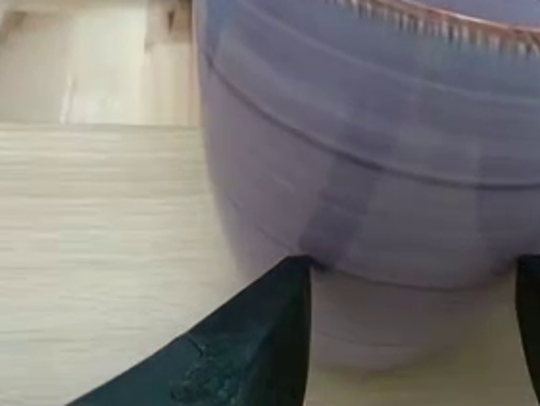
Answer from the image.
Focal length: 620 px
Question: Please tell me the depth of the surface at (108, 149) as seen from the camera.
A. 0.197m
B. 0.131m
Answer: A. 0.197m

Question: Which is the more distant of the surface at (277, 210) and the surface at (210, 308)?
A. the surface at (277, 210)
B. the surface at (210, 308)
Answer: B. the surface at (210, 308)

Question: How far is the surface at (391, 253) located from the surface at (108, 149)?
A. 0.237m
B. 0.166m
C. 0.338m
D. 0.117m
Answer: D. 0.117m

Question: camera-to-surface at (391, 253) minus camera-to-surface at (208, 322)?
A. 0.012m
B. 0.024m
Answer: B. 0.024m

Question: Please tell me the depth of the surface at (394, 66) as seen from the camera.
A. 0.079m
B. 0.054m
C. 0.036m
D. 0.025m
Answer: A. 0.079m

